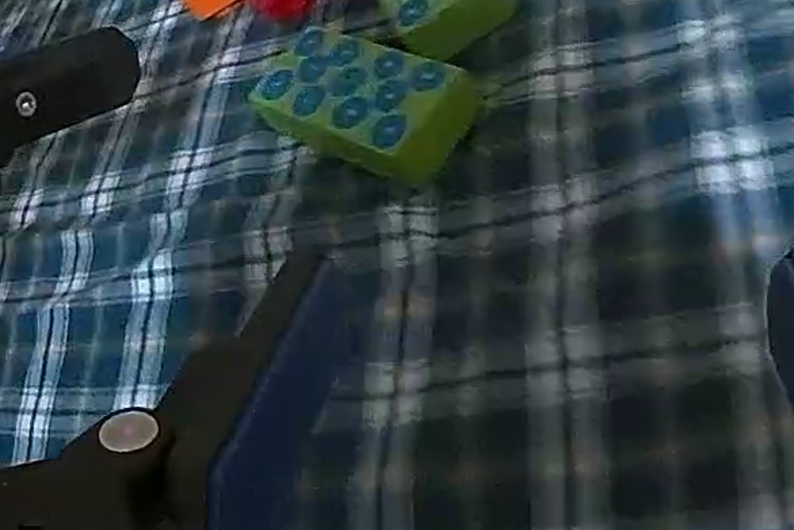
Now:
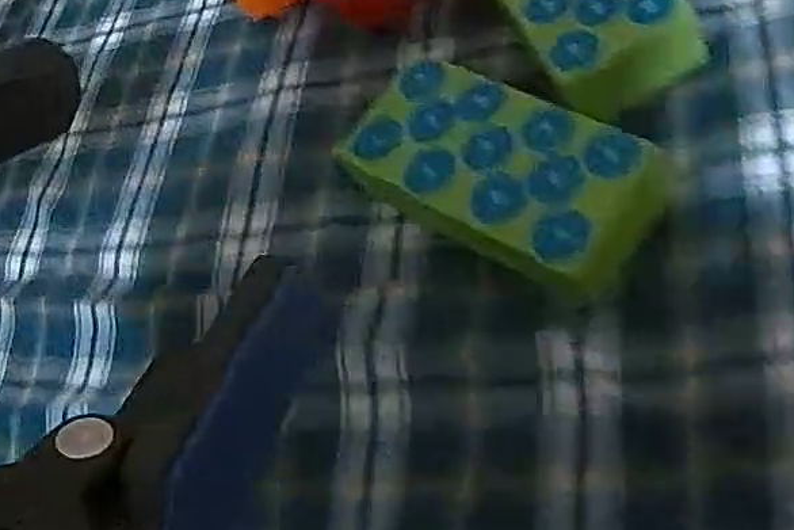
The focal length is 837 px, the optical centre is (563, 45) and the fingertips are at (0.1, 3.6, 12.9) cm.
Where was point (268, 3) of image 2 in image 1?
[210, 6]
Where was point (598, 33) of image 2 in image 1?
out of view
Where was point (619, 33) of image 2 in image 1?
out of view
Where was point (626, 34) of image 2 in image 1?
out of view
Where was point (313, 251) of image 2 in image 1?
[244, 178]
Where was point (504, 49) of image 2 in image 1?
[378, 23]
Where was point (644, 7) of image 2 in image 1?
out of view
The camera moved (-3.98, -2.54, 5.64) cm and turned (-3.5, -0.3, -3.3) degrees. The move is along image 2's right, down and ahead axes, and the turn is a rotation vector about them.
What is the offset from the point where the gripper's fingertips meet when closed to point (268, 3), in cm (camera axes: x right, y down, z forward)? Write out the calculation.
In image 1: (210, 6)
Lens distortion: large, but it has little effect on this depth
Without the rotation = (210, 6) rotated by (3.5, 0.3, 3.3) degrees = (218, -66)
Disparity in y = -66 - 3 = -69 px
Pixels from centre = -66 - 45 = -111 px
Depth = (focal length × move down - pixels from centre × move ahead) / disparity = (837 × (-2.54) - (-111) × 5.64) / (-69) = (-2125.98 - (-626.04)) / (-69) = -1499.94 / (-69) = 21.7 cm
Right of the camera ≈ -8.0 cm
Down from the camera ≈ -1.1 cm
From the fingertips = (right, down, depth) - fingertips = (-8.0, -1.1, 21.7) - (0.1, 3.6, 12.9) = (-8.1, -4.7, 8.8) cm
Would the fingertips close on that exact spot? no
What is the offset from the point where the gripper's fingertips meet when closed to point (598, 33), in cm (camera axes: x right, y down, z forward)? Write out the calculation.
In image 1: out of view, so can't triangulate
Depth ≈ 16.3 cm
Right of the camera = (x - centre x) × depth / focal length = (598 - 563) × 16.3 / 837 = 0.7 cm
Down from the camera = (y - centre y) × depth / focal length = (33 - 45) × 16.3 / 837 = -0.2 cm
From the fingertips = (right, down, depth) - fingertips = (0.7, -0.2, 16.3) - (0.1, 3.6, 12.9) = (0.6, -3.8, 3.4) cm
Would the fingertips close on that exact spot? no
